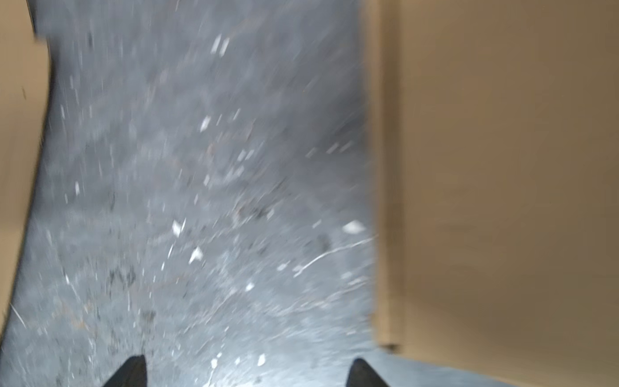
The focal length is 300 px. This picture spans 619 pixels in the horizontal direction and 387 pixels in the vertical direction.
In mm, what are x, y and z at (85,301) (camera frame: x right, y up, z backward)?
(-194, -89, -224)

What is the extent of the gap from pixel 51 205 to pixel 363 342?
282 millimetres

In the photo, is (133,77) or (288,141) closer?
(288,141)

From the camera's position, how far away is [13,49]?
24.9cm

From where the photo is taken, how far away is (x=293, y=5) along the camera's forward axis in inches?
7.83

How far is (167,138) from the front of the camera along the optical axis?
0.701ft

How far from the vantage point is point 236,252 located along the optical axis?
0.657 ft

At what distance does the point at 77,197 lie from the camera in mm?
229

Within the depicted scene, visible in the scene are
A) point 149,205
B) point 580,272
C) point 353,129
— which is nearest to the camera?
point 580,272

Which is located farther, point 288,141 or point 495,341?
point 288,141

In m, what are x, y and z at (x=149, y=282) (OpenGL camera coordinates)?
(-0.124, -0.066, -0.212)

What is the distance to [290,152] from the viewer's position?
0.196 m

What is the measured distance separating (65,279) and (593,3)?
354 millimetres

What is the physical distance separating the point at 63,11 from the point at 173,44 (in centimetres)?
13.3

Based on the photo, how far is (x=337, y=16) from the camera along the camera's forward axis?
0.636 feet

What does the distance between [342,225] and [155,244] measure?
14.1 cm

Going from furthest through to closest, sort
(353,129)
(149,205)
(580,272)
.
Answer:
1. (149,205)
2. (353,129)
3. (580,272)

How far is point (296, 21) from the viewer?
198mm

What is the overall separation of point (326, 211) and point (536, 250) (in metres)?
0.096

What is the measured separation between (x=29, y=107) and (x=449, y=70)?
33.7 centimetres

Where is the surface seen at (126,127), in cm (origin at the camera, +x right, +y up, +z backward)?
(-15.0, 5.1, -22.1)

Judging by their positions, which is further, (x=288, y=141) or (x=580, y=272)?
(x=288, y=141)

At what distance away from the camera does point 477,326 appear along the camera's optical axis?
12.7 cm
